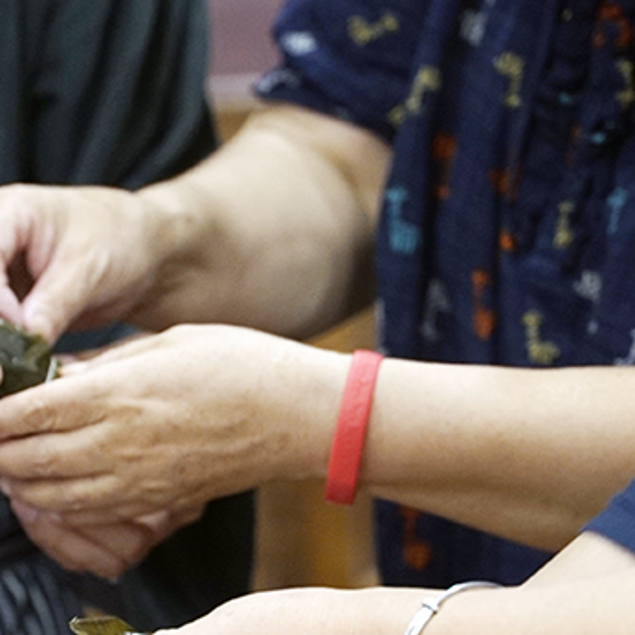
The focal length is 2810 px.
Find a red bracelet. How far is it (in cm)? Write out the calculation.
Location: (351, 428)
Opposite edges: (336, 503), (367, 351)
Span in the image = sqrt((367 - 336)**2 + (503 - 351)**2) = 155 px
Physical span ~ 7.2 cm
Depth = focal length * physical span / span in the image = 2810 * 7.2 / 155 = 130.5 cm
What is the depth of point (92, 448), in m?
1.307
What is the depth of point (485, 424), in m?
1.287
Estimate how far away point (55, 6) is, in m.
1.475
